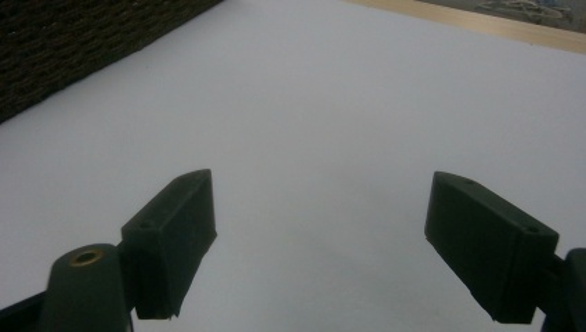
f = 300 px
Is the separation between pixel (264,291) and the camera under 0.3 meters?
Yep.
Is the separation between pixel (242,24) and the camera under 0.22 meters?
Nope.
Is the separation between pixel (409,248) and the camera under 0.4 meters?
Yep.
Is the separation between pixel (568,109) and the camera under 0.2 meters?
Nope.
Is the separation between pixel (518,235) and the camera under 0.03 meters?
Nope.
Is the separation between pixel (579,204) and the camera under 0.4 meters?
Yep.
